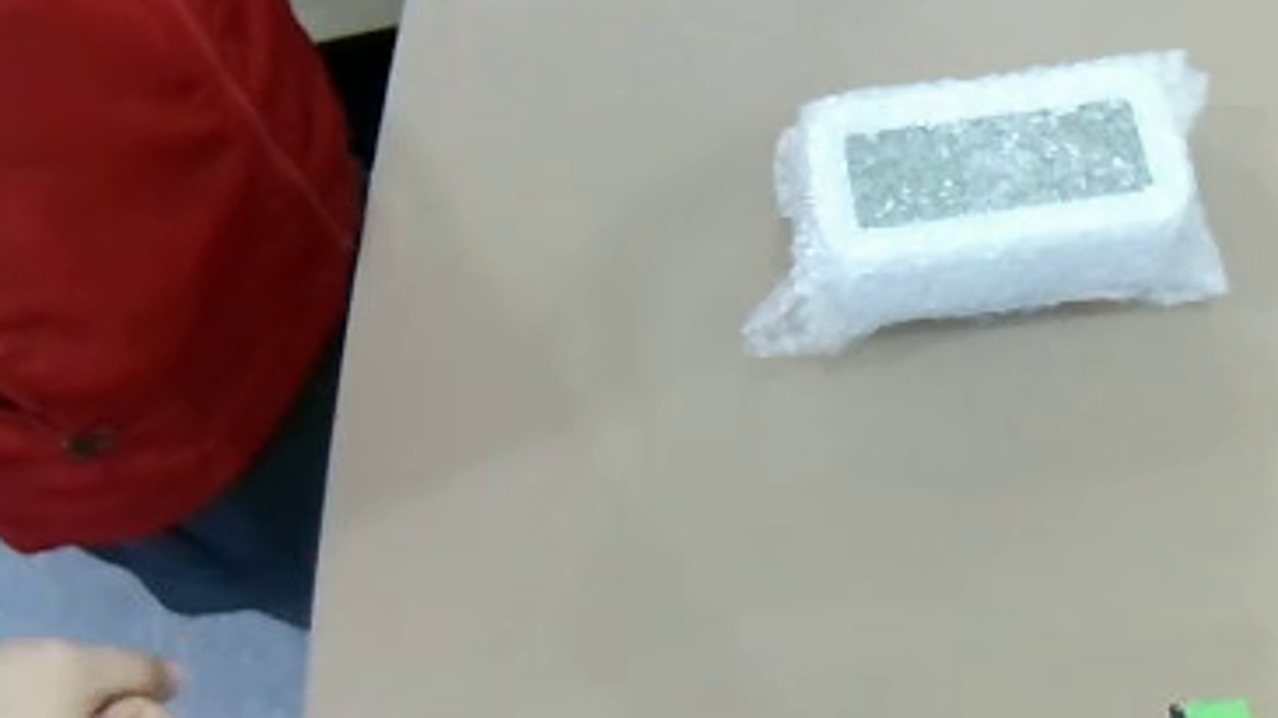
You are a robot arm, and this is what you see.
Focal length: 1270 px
Looking at this picture, how long is the dark printed label seen at (996, 204) in cm? Digits only.
10.8
Estimate the camera's range to the dark printed label seen at (996, 204). (in cm) Digits only.
44.6
